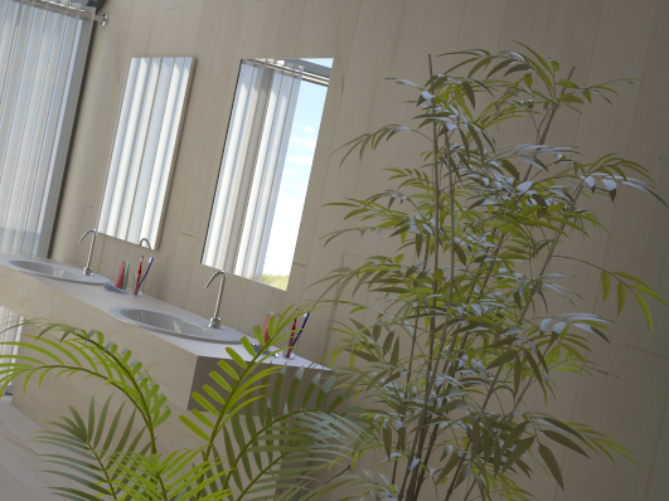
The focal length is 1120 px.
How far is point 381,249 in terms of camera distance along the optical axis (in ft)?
12.1

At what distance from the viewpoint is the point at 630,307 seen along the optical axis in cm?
287

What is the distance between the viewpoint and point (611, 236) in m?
2.95

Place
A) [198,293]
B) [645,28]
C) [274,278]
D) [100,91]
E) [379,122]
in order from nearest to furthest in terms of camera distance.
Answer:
[645,28] < [379,122] < [274,278] < [198,293] < [100,91]

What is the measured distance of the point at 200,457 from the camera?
13.5ft

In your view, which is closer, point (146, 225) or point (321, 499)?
point (321, 499)

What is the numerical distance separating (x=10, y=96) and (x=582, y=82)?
3361 mm

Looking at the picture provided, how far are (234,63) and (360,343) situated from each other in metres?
2.18

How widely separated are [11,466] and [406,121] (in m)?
2.23

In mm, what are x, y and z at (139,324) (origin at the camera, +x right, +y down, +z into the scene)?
(-676, 256, 3825)

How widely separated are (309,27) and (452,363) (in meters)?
1.91

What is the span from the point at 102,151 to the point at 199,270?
1.26 metres

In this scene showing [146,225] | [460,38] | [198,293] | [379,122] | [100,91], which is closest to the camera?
[460,38]

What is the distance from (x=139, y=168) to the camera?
5117 mm

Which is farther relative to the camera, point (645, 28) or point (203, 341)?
point (203, 341)

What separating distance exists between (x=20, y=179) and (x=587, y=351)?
3526mm

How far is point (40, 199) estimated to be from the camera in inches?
223

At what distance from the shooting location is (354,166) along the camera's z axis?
3.85m

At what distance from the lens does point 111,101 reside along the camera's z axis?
553 centimetres

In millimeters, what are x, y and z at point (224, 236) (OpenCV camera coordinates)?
(-442, -59, 4474)

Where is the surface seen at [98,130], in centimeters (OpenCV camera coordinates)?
(-120, -61, 560)

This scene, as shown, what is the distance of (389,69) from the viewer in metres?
3.77

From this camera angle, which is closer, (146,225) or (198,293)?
(198,293)
